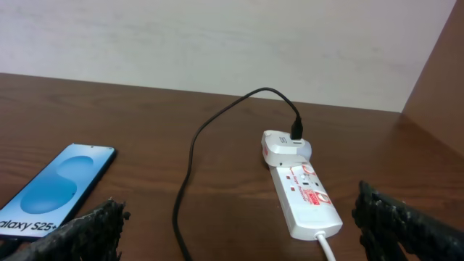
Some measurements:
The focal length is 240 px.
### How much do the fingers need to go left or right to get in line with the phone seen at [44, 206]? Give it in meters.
Left 0.200 m

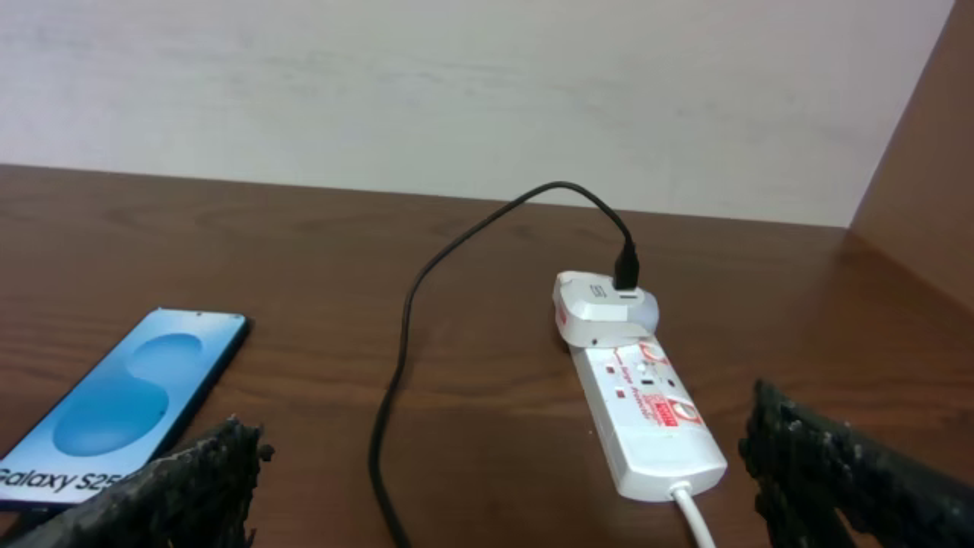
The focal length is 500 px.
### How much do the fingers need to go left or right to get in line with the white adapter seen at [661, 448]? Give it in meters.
Right 0.098 m

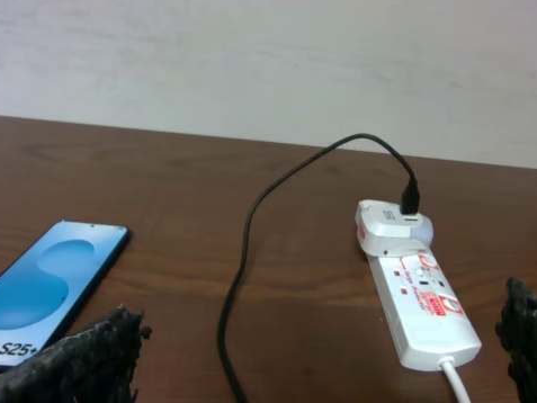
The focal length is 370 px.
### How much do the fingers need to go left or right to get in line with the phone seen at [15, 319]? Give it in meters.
Left 0.202 m

